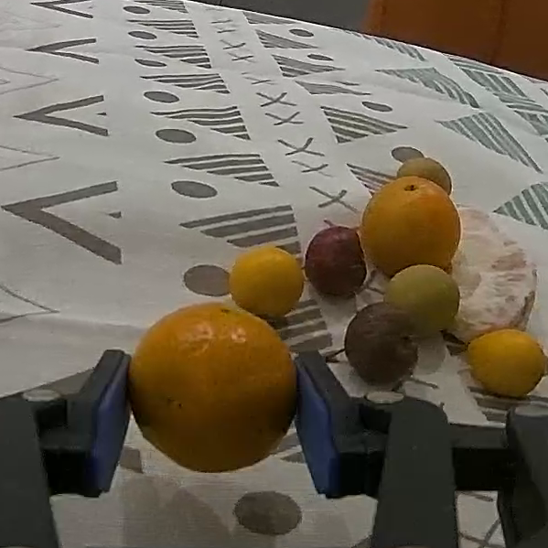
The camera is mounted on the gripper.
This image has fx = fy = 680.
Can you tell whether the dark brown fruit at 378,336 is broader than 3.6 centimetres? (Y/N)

N

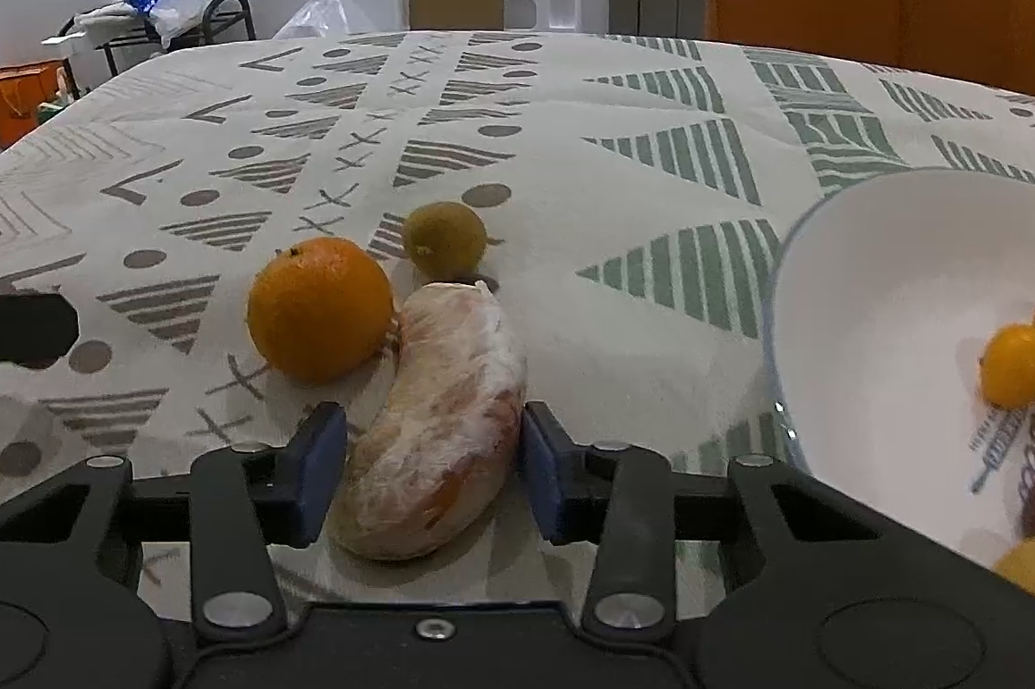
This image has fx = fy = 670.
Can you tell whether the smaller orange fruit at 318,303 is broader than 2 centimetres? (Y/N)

Y

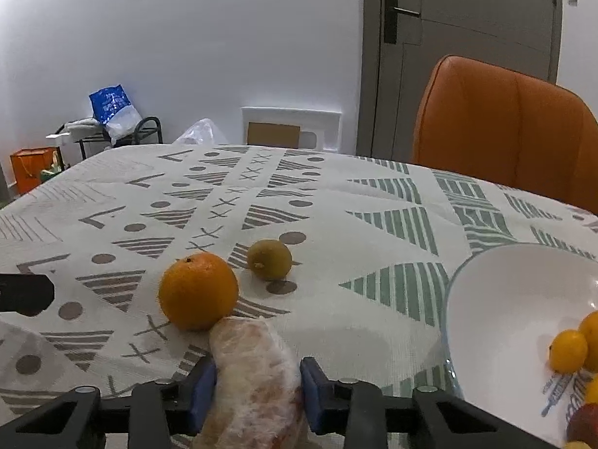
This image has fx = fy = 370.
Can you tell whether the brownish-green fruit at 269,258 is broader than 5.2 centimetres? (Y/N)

N

